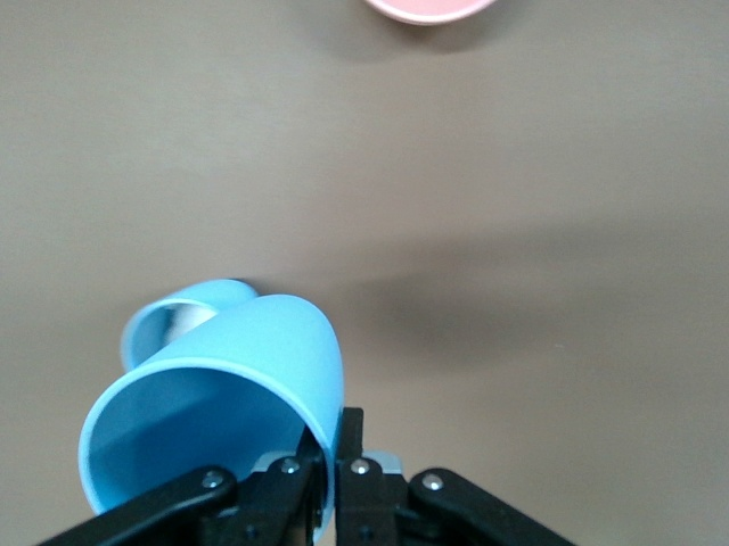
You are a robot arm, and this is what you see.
How far does the spot at pixel <524, 112> lie from the point of view of this shot in cm?
35.2 cm.
Need depth of the spot at pixel <490, 397> from the camera. I need it in cm.
The camera is 40.8 cm from the spot at pixel <490, 397>.
What distance separates the spot at pixel <455, 333> from the camera in cm?
Looks like 39.4 cm.
